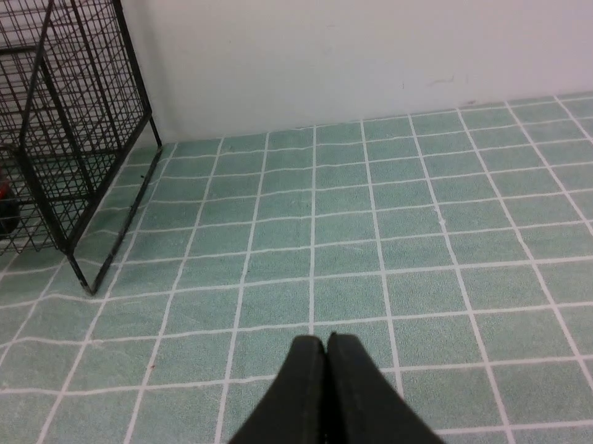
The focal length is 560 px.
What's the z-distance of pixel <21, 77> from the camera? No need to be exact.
Somewhere near 0.54 m.
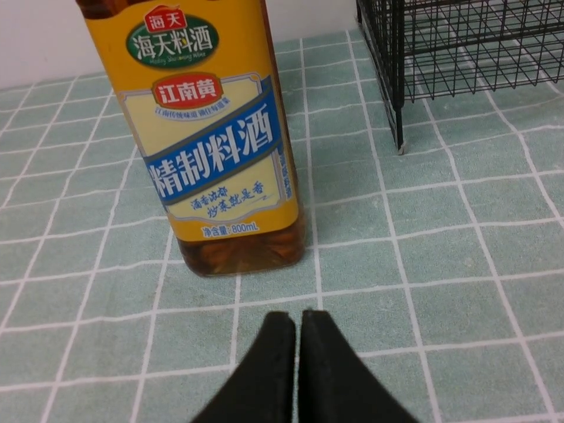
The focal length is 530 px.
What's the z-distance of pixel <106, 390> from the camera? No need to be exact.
Somewhere near 0.28 m.
